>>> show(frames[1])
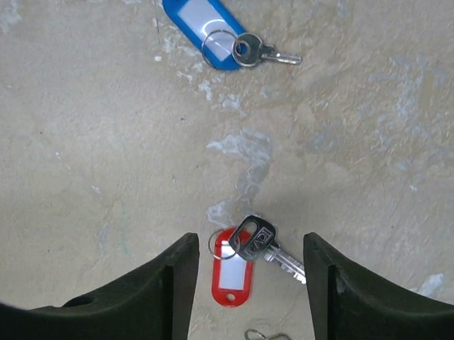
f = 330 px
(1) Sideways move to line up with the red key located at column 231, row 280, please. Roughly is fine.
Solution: 11 mm left.
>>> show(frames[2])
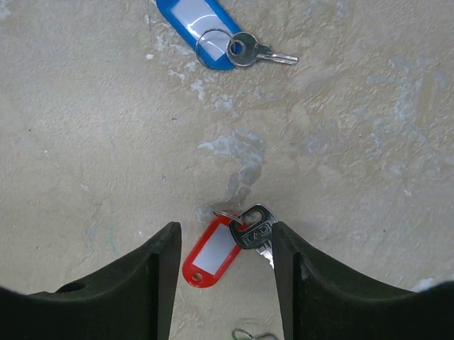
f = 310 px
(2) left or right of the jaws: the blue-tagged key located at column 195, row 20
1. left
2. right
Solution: 1
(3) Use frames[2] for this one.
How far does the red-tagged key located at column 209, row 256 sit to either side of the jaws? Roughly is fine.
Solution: 9 mm left.
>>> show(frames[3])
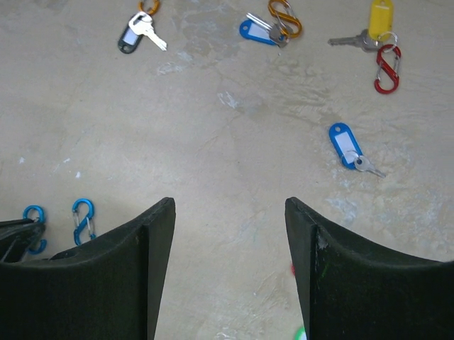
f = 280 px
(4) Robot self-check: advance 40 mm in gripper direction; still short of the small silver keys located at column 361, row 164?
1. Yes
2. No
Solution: 1
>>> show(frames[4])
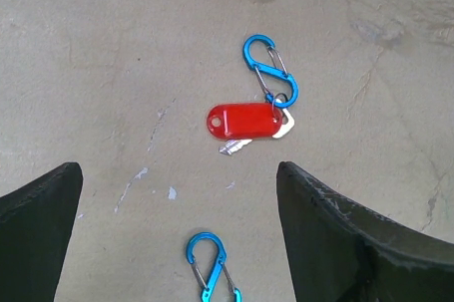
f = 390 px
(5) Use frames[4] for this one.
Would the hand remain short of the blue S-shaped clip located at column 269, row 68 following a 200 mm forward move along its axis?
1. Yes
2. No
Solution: 2
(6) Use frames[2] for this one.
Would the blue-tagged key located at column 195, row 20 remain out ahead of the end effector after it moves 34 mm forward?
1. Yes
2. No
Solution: 1
